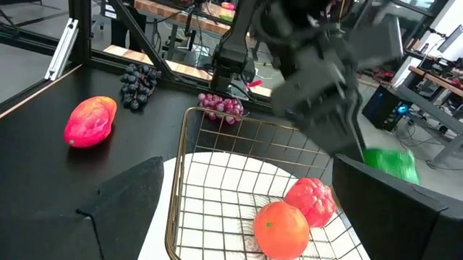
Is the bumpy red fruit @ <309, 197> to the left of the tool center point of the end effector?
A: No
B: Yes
A
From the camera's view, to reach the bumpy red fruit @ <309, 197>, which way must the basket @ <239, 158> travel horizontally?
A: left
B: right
B
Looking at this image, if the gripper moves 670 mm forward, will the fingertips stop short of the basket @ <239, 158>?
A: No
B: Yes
A
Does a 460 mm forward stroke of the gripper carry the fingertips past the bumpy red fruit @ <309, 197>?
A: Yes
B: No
A
